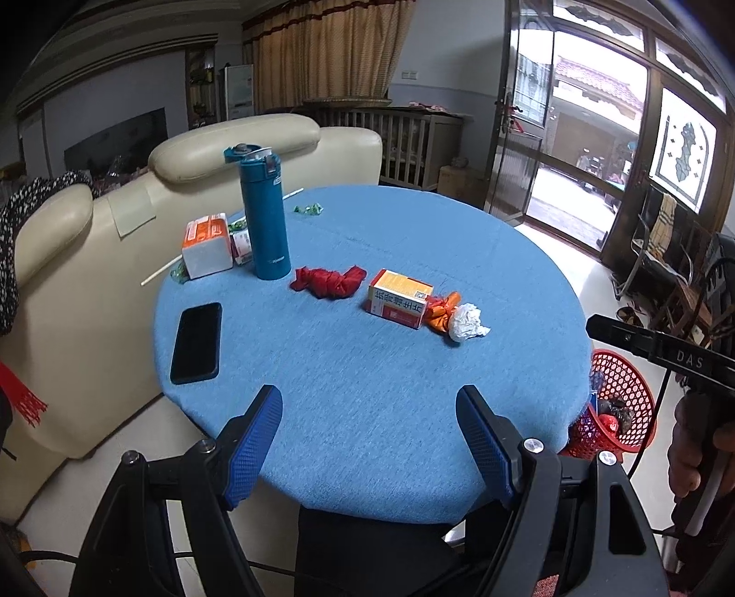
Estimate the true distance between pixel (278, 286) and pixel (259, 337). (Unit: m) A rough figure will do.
0.11 meters
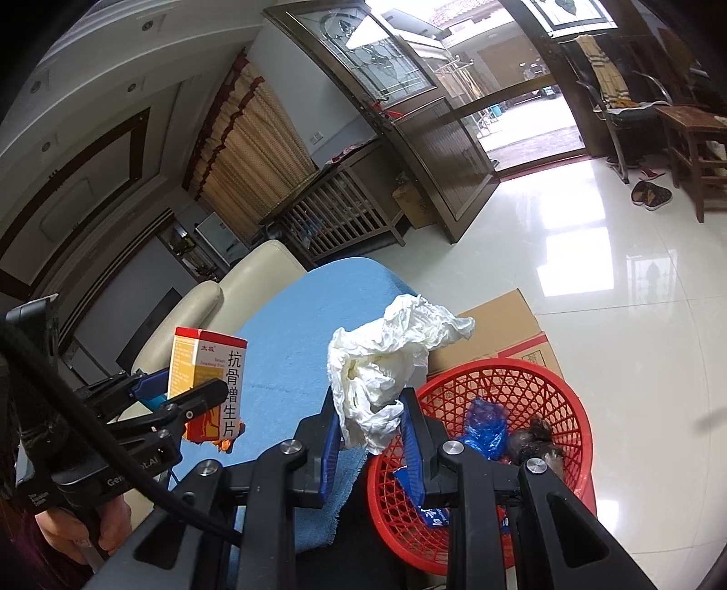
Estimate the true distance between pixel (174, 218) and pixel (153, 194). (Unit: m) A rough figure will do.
0.62 meters
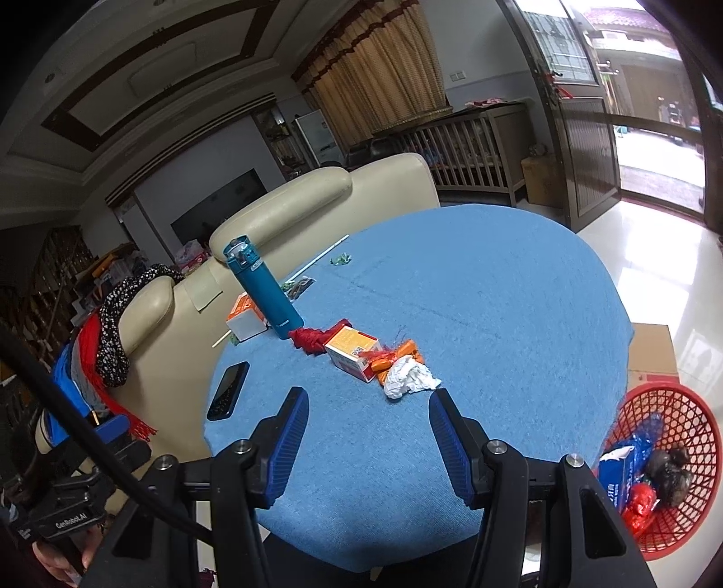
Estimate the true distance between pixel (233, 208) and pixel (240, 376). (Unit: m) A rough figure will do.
4.26 meters
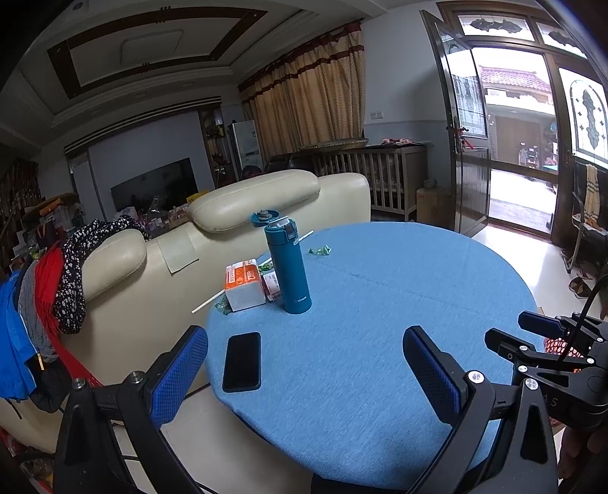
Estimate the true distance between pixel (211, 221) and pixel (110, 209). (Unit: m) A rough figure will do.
3.91 meters
